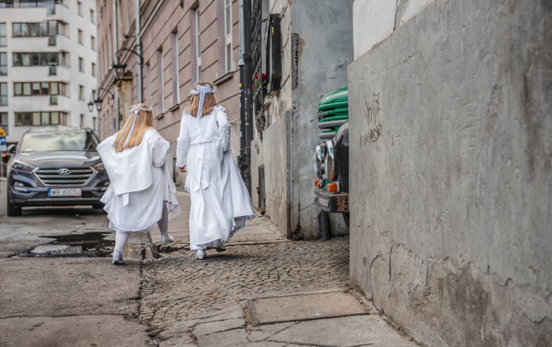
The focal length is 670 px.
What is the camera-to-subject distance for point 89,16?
212 ft

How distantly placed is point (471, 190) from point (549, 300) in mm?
621

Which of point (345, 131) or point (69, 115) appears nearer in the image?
point (345, 131)

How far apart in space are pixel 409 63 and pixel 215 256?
3672 mm

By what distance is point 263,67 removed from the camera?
364 inches

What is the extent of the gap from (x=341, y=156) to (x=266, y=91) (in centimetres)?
445

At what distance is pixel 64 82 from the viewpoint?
60938 millimetres

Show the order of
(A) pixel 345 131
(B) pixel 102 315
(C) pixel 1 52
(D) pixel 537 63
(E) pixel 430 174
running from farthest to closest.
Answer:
(C) pixel 1 52
(A) pixel 345 131
(B) pixel 102 315
(E) pixel 430 174
(D) pixel 537 63

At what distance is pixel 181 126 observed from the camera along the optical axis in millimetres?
6754

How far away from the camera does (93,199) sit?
11.6m

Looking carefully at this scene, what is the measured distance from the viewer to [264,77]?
30.0 feet

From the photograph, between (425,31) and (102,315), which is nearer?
(425,31)

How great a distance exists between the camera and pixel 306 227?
23.4 feet

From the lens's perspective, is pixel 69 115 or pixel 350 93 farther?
pixel 69 115

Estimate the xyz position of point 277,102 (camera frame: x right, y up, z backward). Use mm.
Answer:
(20, 897, -8414)

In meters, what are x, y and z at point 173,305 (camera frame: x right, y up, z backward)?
(-0.70, -0.90, -4.53)

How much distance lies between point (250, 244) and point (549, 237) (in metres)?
5.26

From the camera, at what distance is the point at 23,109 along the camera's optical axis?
60.5 m

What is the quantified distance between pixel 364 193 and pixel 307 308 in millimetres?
812

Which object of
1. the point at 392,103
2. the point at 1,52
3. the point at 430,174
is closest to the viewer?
the point at 430,174

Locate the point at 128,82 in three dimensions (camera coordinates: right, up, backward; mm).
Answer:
(-6375, 3916, -28734)

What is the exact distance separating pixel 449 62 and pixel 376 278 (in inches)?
62.3

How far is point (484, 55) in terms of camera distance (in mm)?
2420
